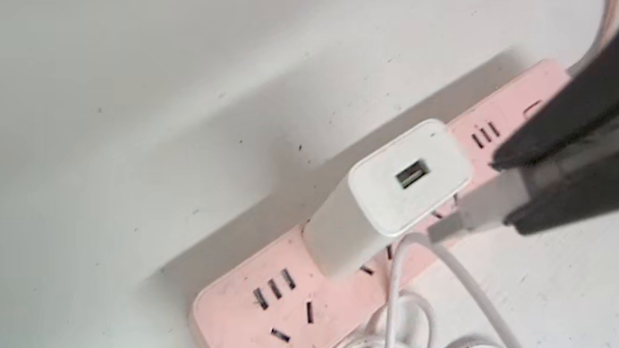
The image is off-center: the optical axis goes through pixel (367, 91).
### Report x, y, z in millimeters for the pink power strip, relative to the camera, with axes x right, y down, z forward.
[-33, 78, 225]

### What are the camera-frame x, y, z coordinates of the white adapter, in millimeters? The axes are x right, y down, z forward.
[19, 26, 208]

